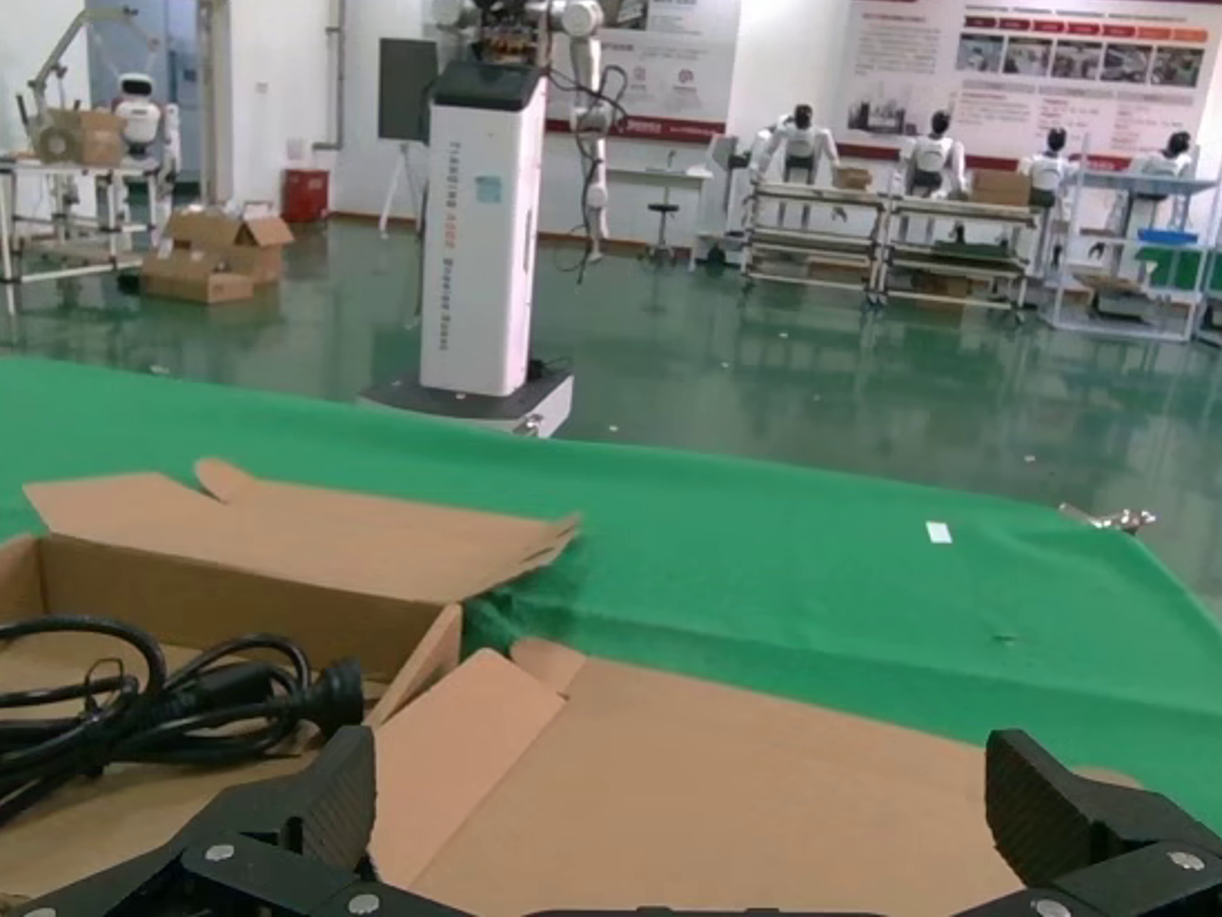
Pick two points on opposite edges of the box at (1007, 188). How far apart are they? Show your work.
Physical size ≈ 35.2 cm
Edge pixels: (971, 186), (1029, 190)
Size in pixels = √((1029 - 971)² + (190 - 186)²) = 58 px
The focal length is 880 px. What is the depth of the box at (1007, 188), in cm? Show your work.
Depth = focal length · physical size / size in pixels = 880 · 35.2 / 58 = 534.1 cm
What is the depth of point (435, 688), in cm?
38.5
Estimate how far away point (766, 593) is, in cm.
58.3
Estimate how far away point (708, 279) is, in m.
5.991
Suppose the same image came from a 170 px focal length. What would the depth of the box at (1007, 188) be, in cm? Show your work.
Depth = focal length · physical size / size in pixels = 170 · 35.2 / 58 = 103.2 cm
